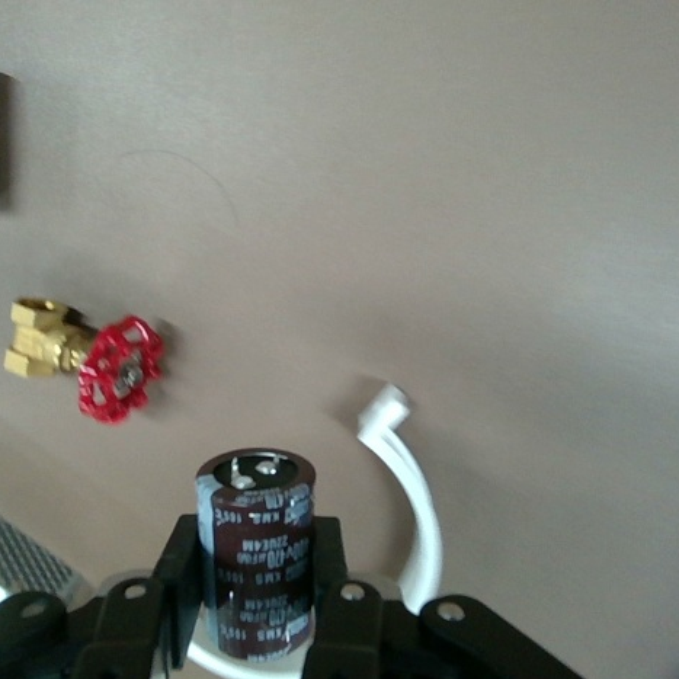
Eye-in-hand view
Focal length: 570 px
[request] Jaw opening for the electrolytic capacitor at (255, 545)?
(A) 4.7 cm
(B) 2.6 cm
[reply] B
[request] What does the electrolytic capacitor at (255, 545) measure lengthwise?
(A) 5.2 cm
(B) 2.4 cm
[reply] A
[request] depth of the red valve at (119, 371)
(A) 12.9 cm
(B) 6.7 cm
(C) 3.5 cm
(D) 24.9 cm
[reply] D
